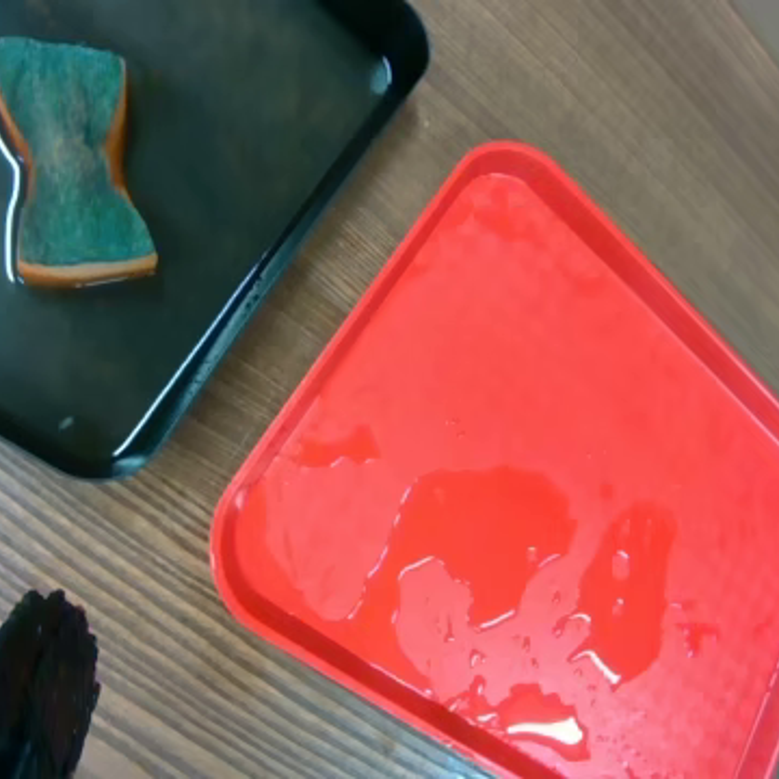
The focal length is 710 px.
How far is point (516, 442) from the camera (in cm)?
40.1
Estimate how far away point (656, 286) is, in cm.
44.4
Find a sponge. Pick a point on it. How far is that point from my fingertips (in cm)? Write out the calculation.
Where the fingertips would meet: at (433, 640), depth: about 9.5 cm
Sponge: at (57, 83), depth: about 27.5 cm
Ahead = object depth - fingertip depth = 27.5 - 9.5 = 18.0 cm
Right of the fingertips: about -15.1 cm
Down from the fingertips: about -15.6 cm
Distance = sqrt(ahead^2 + right^2 + down^2) = sqrt(18.0^2 + (-15.1)^2 + (-15.6)^2) = 28.2 cm
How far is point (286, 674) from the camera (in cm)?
33.7
